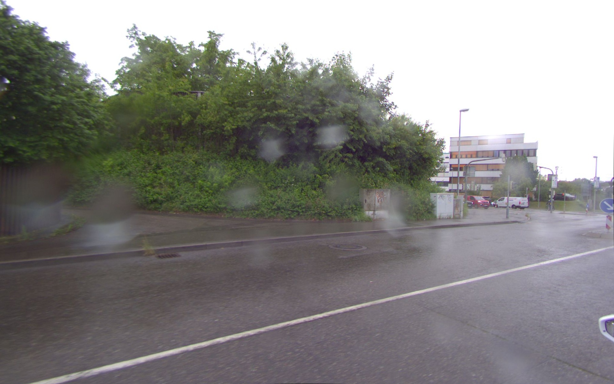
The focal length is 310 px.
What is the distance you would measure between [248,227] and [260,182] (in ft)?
7.11

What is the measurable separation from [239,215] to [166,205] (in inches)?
126

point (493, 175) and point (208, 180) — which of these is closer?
point (208, 180)

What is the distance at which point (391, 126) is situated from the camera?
71.8 ft

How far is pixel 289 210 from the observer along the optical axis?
47.2ft

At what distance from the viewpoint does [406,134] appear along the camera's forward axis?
2242 centimetres

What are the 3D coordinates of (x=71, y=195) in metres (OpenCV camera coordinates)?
(-10.66, 0.03, 14.12)

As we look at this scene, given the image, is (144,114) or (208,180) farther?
(144,114)

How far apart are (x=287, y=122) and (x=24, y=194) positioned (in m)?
10.9

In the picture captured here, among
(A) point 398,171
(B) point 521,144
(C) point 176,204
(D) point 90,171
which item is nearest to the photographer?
(C) point 176,204

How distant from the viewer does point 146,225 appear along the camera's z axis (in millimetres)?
10110

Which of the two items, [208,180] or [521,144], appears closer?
[208,180]

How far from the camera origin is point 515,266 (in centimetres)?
674

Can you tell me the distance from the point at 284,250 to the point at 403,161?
485 inches

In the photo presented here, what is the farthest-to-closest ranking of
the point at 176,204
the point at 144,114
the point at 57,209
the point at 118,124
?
the point at 118,124, the point at 144,114, the point at 176,204, the point at 57,209

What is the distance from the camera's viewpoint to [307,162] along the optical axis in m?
16.4

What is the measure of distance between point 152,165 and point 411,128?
1674 cm

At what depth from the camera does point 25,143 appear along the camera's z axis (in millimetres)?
7555

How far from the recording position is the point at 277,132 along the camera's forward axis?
686 inches

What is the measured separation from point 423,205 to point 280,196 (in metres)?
9.45

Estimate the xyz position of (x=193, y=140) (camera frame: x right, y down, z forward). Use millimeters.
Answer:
(-6418, -2871, 17427)

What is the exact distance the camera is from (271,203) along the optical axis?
1427cm

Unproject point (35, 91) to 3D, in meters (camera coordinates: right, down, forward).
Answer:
(-6.18, -2.24, 7.10)
